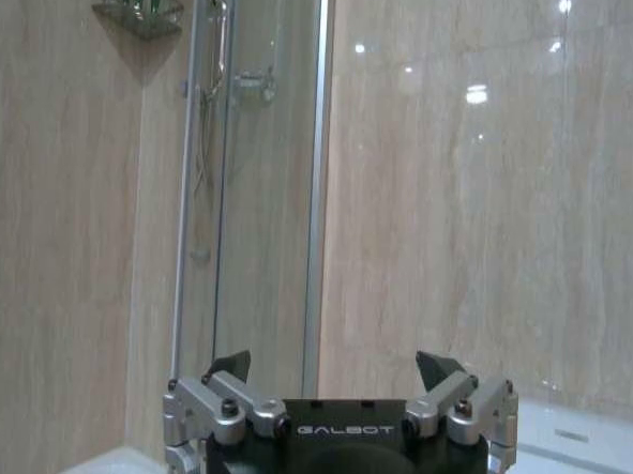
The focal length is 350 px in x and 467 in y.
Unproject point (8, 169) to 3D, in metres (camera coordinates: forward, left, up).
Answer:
(1.072, 0.944, 0.154)

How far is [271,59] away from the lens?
906mm

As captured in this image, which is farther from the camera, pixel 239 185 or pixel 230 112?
pixel 239 185

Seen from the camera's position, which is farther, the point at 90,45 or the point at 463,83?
the point at 90,45

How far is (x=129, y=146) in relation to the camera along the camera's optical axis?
4.585ft

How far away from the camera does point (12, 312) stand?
3.561 feet

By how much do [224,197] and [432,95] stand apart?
541 millimetres

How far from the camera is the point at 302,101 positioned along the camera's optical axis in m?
1.029

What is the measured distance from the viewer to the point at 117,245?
136.2 centimetres

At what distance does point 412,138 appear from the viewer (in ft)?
2.910

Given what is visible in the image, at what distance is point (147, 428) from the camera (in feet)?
4.357

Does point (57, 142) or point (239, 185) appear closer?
point (239, 185)

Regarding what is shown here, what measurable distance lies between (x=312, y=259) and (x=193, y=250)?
0.393 metres

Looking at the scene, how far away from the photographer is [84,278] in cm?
126.1

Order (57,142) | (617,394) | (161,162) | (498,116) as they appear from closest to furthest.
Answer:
1. (617,394)
2. (498,116)
3. (57,142)
4. (161,162)

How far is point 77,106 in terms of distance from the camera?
123.4 centimetres

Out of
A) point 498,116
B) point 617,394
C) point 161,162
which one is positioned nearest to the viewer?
point 617,394

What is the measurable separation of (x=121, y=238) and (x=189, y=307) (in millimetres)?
893

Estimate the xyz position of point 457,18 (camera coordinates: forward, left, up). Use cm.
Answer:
(85.7, -34.5, 39.9)

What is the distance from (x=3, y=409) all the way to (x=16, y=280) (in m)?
0.298

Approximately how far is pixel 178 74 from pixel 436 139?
999 millimetres

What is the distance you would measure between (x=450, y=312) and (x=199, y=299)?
0.562 meters

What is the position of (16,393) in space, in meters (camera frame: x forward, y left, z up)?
(1.097, 0.948, -0.372)
